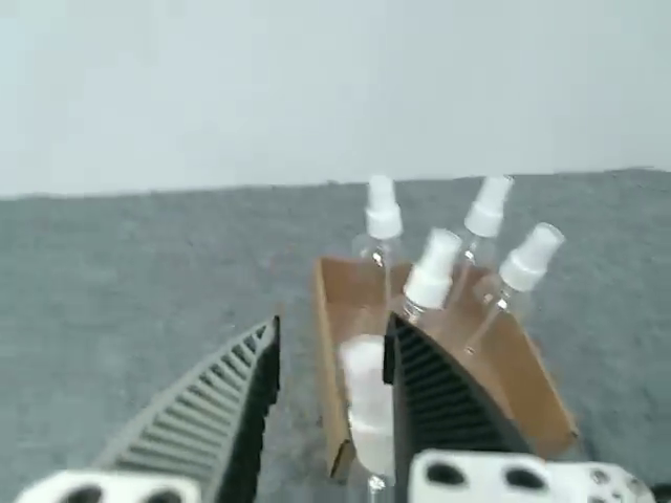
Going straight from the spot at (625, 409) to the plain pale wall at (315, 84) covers 14 inches.
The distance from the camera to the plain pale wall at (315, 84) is 17 inches.
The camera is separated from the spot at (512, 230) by 18 inches.
